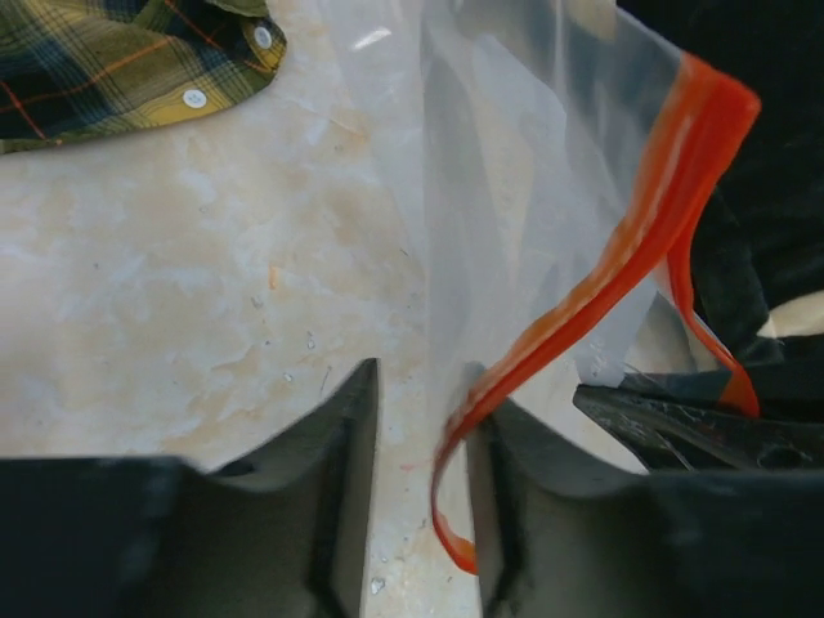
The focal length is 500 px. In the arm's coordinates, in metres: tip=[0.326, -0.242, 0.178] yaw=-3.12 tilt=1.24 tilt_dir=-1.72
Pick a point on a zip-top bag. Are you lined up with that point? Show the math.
Zip-top bag: pixel (515, 169)
Where the gripper would land if lowered straight down: (300, 425)
Gap right in the image: about 0.153 m
Gap up in the image: about 0.206 m
Image right, in the arm's axes = (cos(yaw), sin(yaw)) = (cos(-3.12), sin(-3.12)) = (-1.000, -0.022)
Image up, in the arm's axes = (-sin(yaw), cos(yaw)) = (0.022, -1.000)
Move = gap right * image right + gap up * image up = 0.153 * (-1.000, -0.022) + 0.206 * (0.022, -1.000) = (-0.148, -0.209) m
Goal = tip + move = (0.326, -0.242) + (-0.148, -0.209) = (0.178, -0.451) m
Distance to move = sqrt((-0.148)^2 + (-0.209)^2) = 0.256 m
Lined up (within 0.02 m)? 0.256 >= 0.02, so no
